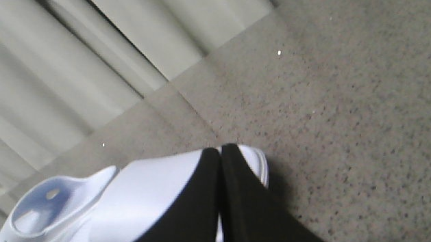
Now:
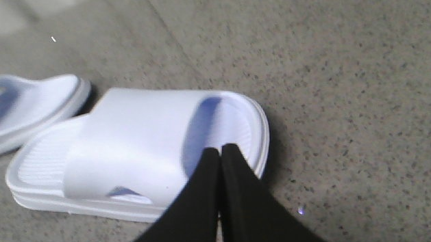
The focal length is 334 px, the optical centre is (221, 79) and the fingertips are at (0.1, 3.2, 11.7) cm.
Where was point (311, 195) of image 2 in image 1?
[316, 225]
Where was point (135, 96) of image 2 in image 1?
[153, 163]
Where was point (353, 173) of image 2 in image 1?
[354, 196]
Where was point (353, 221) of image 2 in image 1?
[356, 241]
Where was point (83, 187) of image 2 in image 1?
out of view
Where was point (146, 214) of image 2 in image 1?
out of view
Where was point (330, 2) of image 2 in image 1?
[325, 59]
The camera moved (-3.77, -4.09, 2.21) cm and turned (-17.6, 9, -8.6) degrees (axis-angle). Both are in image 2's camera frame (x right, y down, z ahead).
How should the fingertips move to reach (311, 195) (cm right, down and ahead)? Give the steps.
Same point in image 1: (316, 225)
Lens distortion: small
With the camera's turn undone = (316, 225) rotated by (17.6, -9, 8.6) degrees = (243, 119)
Parallax in y = 119 - 195 = -76 px
Pixels from centre = 119 - 79 = 40 px
Depth = (focal length × move down - pixels from centre × move ahead) / parallax = (334 × (-4.09) - 40 × 2.21) / (-76) = (-1366.06 - 88.4) / (-76) = -1454.46 / (-76) = 19.1 cm
Right of the camera = (x - centre x) × depth / focal length = (311 - 221) × 19.1 / 334 = 5.1 cm
Down from the camera = (y - centre y) × depth / focal length = (195 - 79) × 19.1 / 334 = 6.6 cm
From the fingertips = (right, down, depth) - fingertips = (5.1, 6.6, 19.1) - (0.1, 3.2, 11.7) = (5.0, 3.4, 7.4) cm
Would the fingertips close on that exact spot? no
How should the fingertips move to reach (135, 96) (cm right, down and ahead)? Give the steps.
Same point in image 1: (153, 163)
Lens distortion: small
With the camera's turn undone = (153, 163) rotated by (17.6, -9, 8.6) degrees = (94, 45)
Parallax in y = 45 - 96 = -51 px
Pixels from centre = 45 - 79 = -34 px
Depth = (focal length × move down - pixels from centre × move ahead) / parallax = (334 × (-4.09) - (-34) × 2.21) / (-51) = (-1366.06 - (-75.14)) / (-51) = -1290.92 / (-51) = 25.3 cm
Right of the camera = (x - centre x) × depth / focal length = (135 - 221) × 25.3 / 334 = -6.5 cm
Down from the camera = (y - centre y) × depth / focal length = (96 - 79) × 25.3 / 334 = 1.3 cm
From the fingertips = (right, down, depth) - fingertips = (-6.5, 1.3, 25.3) - (0.1, 3.2, 11.7) = (-6.6, -1.9, 13.6) cm
Would the fingertips close on that exact spot? no
